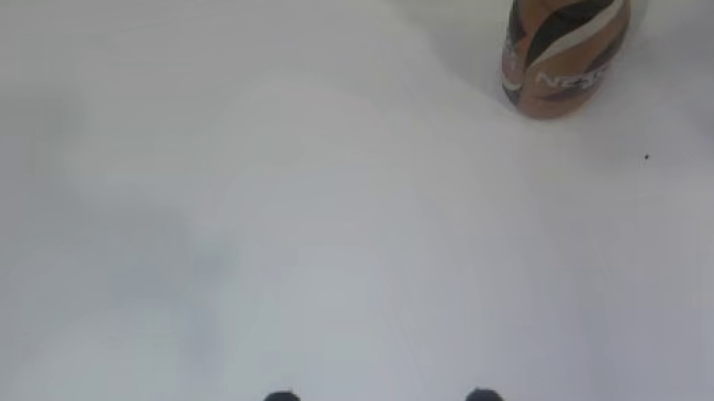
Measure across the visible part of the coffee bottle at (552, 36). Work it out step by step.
True size ≈ 5.3 cm
Endpoints: (508, 31), (621, 44)
Size in pixels = √((621 − 508)² + (44 − 31)²) = 114 px
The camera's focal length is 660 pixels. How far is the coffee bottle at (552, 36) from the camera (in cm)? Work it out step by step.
Depth = focal length × true size ÷ size in pixels = 660 × 5.3 ÷ 114 = 30.7 cm
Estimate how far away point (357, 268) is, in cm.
39.9
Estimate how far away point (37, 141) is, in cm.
43.8
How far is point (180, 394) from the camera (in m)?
0.404
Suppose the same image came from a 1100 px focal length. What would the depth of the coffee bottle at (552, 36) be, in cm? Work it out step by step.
Depth = focal length × true size ÷ size in pixels = 1100 × 5.3 ÷ 114 = 51.1 cm
